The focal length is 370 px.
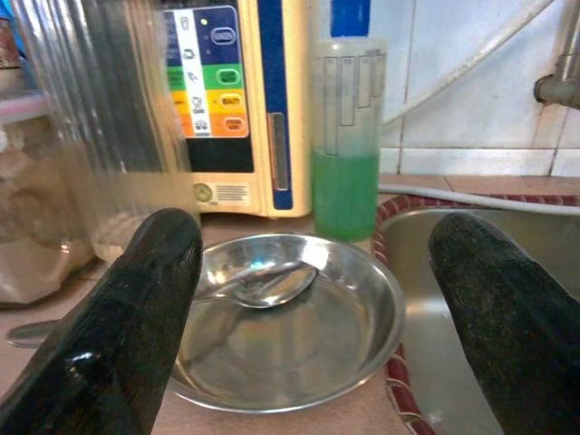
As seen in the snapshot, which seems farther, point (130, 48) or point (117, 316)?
point (130, 48)

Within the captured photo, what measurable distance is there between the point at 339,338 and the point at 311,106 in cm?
18.1

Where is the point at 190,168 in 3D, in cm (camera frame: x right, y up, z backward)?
(-9.4, 4.7, -33.4)

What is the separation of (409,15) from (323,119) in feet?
0.719

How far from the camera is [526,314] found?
0.207ft

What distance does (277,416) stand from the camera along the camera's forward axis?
0.621 ft

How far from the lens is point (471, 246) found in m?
0.084

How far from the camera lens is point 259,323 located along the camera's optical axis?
0.253m

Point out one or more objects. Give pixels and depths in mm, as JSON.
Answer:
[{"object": "shallow round steel dish", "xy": [291, 323], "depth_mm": 253}, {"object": "metal spoon", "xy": [262, 283], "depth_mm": 275}]

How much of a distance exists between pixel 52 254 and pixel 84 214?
0.037 metres

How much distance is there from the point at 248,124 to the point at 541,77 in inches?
14.05

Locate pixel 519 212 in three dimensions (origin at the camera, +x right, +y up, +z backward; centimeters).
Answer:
(25.3, 0.8, -40.5)

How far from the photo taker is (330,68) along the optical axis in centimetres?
27.5

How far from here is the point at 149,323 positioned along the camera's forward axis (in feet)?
0.225

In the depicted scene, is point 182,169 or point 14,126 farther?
point 182,169

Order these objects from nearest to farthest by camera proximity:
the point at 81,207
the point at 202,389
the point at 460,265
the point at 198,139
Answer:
the point at 460,265 < the point at 202,389 < the point at 81,207 < the point at 198,139

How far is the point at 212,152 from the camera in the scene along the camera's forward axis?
32.3cm

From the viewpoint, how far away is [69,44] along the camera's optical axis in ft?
0.760
